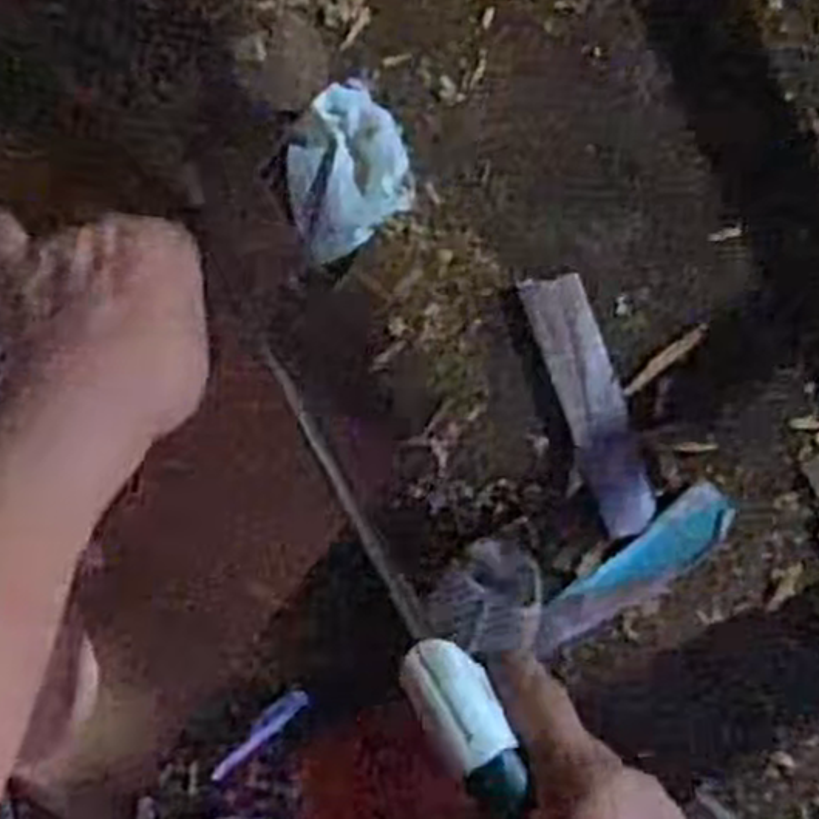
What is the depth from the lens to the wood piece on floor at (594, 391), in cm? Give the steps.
Opposite edges: (548, 278), (636, 535)
Actual span parallel to the image plane ≈ 23.2 cm
Span in pixels = √((636 − 548)² + (535 − 278)²) = 272 px
Focal length ≈ 1190 px
Depth = focal length × actual span / span in pixels = 1190 × 23.2 / 272 = 101.5 cm
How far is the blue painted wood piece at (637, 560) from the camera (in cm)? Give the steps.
Opposite edges: (536, 652), (728, 497)
Actual span parallel to the image plane ≈ 21.4 cm
Span in pixels = √((728 − 536)² + (652 − 497)²) = 247 px
Depth = focal length × actual span / span in pixels = 1190 × 21.4 / 247 = 103.1 cm
